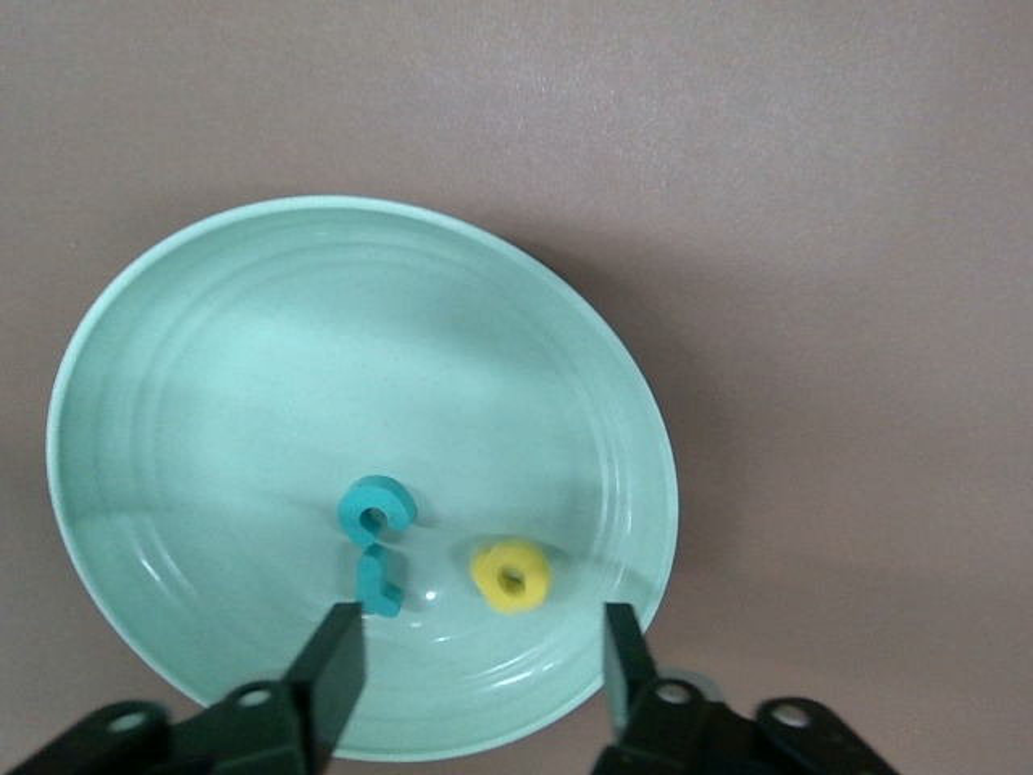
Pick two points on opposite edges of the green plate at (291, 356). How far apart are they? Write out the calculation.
Physical size: about 19.5 cm
Edges: (62, 360), (664, 589)
Apparent size = sqrt((664 - 62)^2 + (589 - 360)^2) = 644 px
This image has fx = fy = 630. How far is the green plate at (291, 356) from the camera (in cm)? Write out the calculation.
Distance = focal length * physical size / apparent size = 630 * 19.5 / 644 = 19.1 cm
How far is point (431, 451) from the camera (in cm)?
21.2
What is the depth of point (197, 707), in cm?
25.8
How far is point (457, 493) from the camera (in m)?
0.216
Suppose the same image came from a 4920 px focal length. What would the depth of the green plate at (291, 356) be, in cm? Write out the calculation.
Distance = focal length * physical size / apparent size = 4920 * 19.5 / 644 = 149.0 cm
